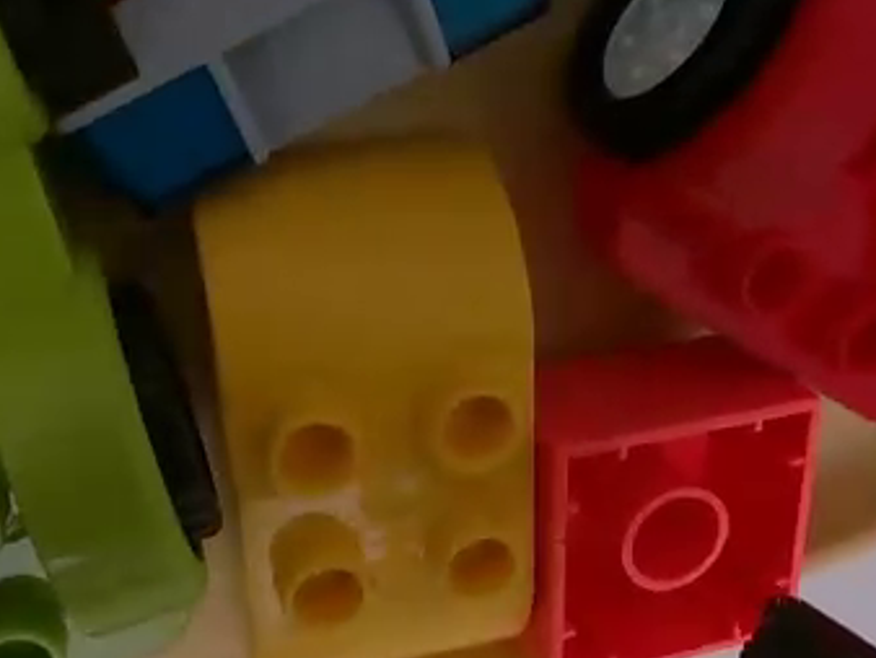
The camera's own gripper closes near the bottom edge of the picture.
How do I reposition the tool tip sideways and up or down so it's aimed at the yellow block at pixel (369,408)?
Move 0.2 centimetres to the right and 1.8 centimetres up to align with the yellow block at pixel (369,408).
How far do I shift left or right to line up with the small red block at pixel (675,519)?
Close to 3.7 centimetres to the right.
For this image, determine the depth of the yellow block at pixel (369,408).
Looks like 10.1 centimetres.
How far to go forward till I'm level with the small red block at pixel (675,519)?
Approx. 2.3 centimetres.
